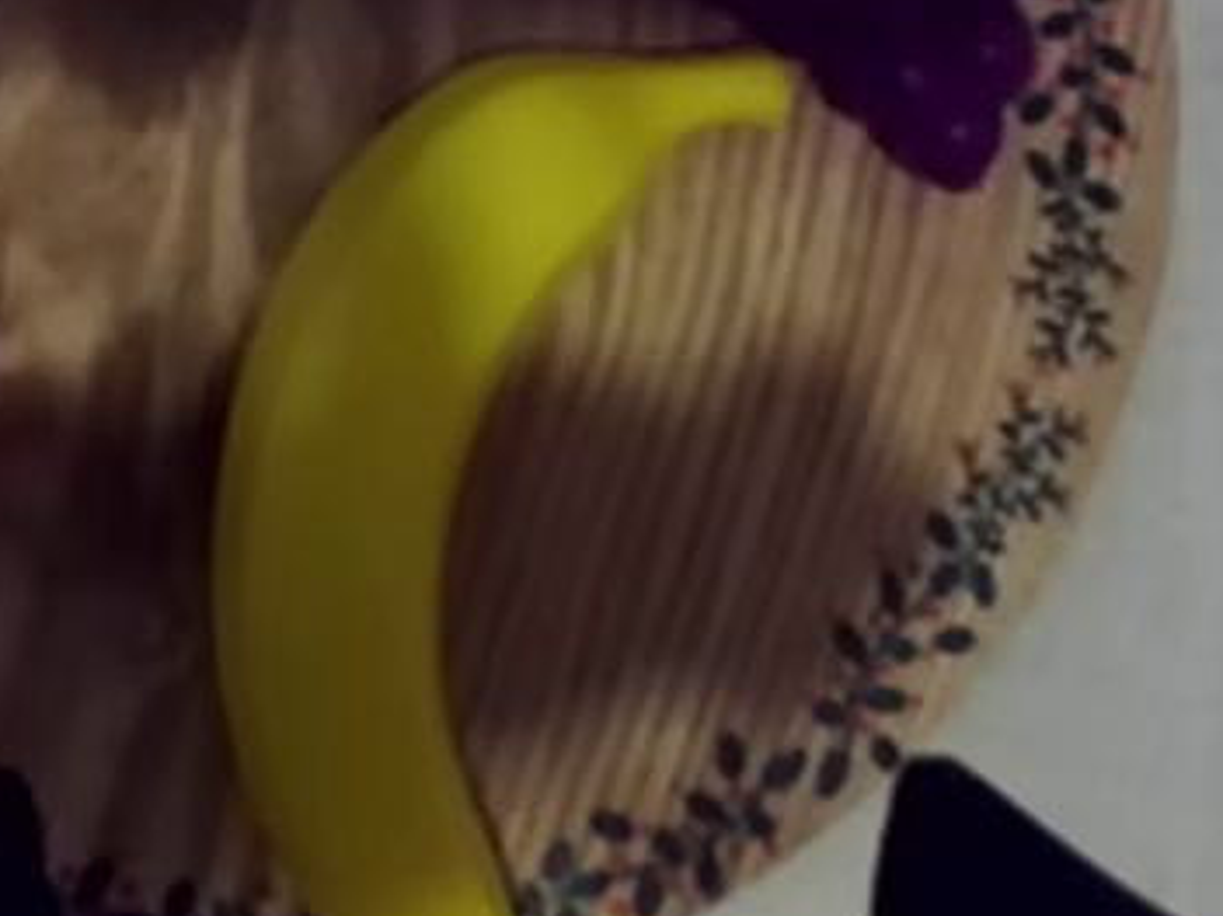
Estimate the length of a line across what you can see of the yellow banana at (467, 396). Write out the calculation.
Physical size ≈ 12.2 cm
Opposite edges: (313, 915), (569, 57)
Apparent size = √((569 - 313)² + (915 - 57)²) = 895 px
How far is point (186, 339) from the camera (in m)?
0.191
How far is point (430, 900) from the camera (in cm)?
18.2
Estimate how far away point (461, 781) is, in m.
0.183
